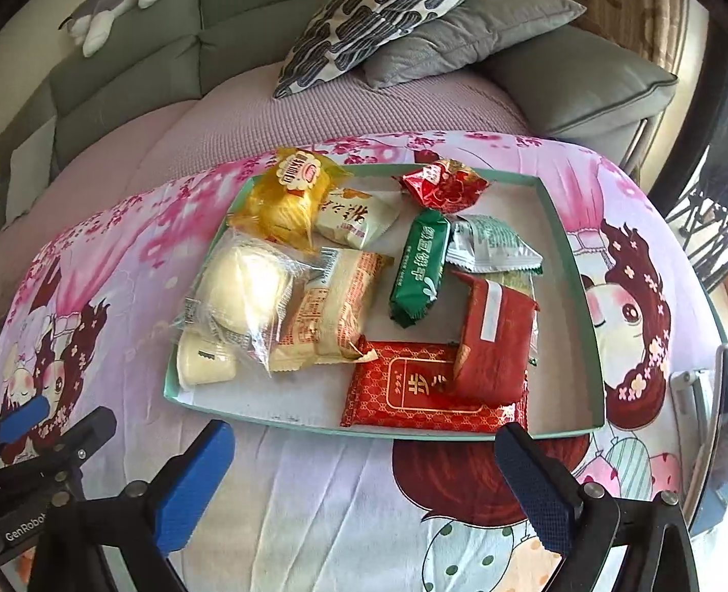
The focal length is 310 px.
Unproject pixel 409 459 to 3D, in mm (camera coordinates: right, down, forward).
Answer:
(28, 98, 170)

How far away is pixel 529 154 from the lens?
1.042 ft

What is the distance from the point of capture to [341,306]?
0.594ft

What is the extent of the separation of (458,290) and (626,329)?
152 millimetres

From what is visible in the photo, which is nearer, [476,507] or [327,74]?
[476,507]

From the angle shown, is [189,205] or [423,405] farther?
[189,205]

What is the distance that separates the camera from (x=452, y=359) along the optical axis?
190mm

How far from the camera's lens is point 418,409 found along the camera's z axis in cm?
17.6

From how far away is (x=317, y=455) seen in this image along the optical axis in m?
0.18

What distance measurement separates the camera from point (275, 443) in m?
0.18

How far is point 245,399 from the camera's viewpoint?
20.2 cm

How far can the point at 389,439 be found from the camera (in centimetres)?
17.9

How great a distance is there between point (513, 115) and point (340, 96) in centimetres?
26.9

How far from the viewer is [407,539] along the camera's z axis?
0.466ft

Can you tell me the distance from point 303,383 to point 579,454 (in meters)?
0.20

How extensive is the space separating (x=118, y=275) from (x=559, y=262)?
0.46 metres

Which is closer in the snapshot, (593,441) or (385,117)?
(593,441)

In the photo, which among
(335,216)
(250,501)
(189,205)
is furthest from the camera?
(189,205)

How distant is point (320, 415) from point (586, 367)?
0.18 meters

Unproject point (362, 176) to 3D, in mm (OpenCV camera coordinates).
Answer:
(-1, -118, 292)

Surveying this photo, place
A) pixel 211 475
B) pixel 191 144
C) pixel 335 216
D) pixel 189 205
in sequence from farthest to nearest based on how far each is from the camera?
pixel 191 144
pixel 189 205
pixel 335 216
pixel 211 475

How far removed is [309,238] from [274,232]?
2.7 centimetres

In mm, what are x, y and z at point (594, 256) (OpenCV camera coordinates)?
(213, -44, 233)
